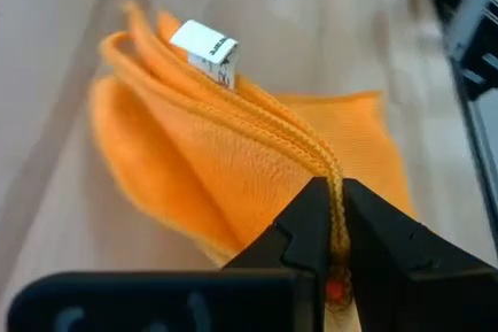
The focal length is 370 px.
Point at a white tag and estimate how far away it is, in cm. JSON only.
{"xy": [209, 46], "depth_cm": 11.9}
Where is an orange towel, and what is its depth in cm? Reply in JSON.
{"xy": [217, 149], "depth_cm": 11.9}
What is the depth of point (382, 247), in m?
0.066
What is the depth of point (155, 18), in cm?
21.3
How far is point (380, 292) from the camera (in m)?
0.067
